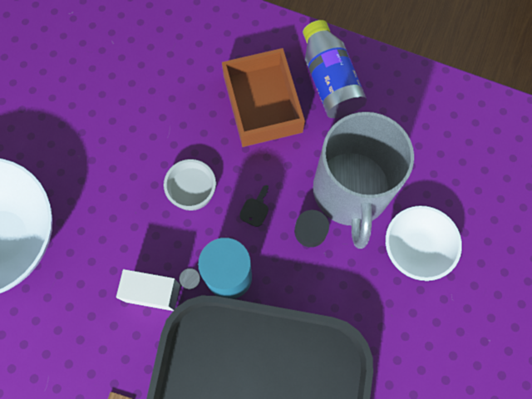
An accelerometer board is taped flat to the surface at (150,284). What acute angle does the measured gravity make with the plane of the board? 90°.
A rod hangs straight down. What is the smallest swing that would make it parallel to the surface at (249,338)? 90°.
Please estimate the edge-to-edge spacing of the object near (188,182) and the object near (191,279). 0.06 m.
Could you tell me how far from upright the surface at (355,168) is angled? 90°.
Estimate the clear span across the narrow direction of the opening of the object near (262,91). 0.06 m.
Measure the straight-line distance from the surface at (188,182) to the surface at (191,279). 0.11 m.
